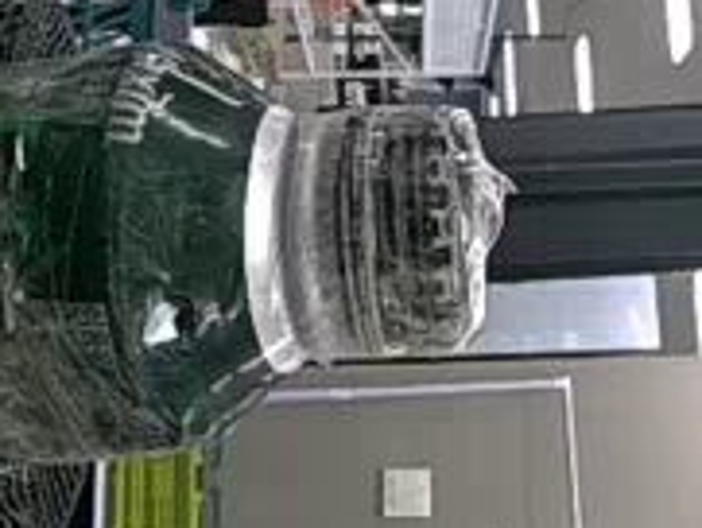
distance to the spot at (657,452) minus distance to the spot at (541,250): 1.7 feet
the spot at (572,498) distance to camera: 6.8 feet
depth at the spot at (323,413): 7.4 feet
the spot at (529,522) camera depth: 7.1 feet
real distance the spot at (657,452) to the spot at (447,502): 1.8 feet
viewer distance to the spot at (645,498): 7.0 feet
